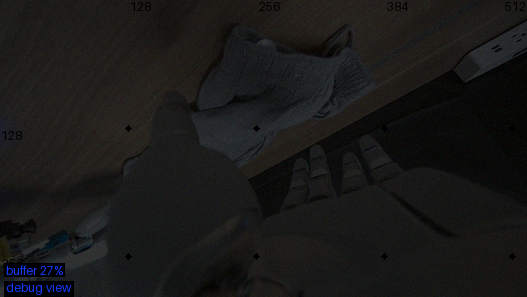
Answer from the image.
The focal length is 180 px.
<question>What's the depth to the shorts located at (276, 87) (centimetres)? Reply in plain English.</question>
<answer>Roughly 21.7 centimetres.</answer>
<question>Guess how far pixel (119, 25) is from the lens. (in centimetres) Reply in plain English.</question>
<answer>Looks like 14.6 centimetres.</answer>
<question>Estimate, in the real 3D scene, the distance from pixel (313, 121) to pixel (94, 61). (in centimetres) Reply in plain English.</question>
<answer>Just about 40.1 centimetres.</answer>
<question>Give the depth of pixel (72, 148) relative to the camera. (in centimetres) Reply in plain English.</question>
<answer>Maybe 24.2 centimetres.</answer>
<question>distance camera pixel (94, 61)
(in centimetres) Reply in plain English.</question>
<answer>Estimated at 16.1 centimetres.</answer>
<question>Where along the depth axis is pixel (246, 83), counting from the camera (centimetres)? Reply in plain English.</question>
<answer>Around 20.0 centimetres.</answer>
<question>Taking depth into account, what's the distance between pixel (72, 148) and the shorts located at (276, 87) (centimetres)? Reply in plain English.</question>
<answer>About 27.7 centimetres.</answer>
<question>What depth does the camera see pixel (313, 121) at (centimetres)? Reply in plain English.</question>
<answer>About 45.4 centimetres.</answer>
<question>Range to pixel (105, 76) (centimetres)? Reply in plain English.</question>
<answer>Depth: 17.6 centimetres.</answer>
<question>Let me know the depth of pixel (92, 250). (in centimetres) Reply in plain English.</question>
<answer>Roughly 26.8 centimetres from the viewpoint.</answer>
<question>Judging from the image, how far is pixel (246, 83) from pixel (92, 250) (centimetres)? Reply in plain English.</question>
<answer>~31.5 centimetres</answer>
